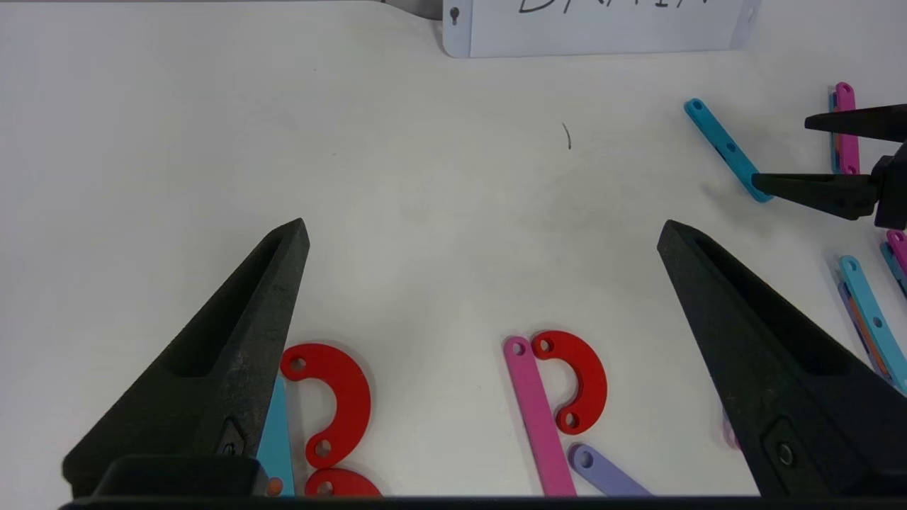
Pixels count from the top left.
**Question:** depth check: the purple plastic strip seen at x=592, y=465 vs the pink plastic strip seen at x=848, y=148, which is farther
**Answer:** The pink plastic strip.

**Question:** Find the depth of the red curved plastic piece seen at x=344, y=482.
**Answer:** 254 millimetres.

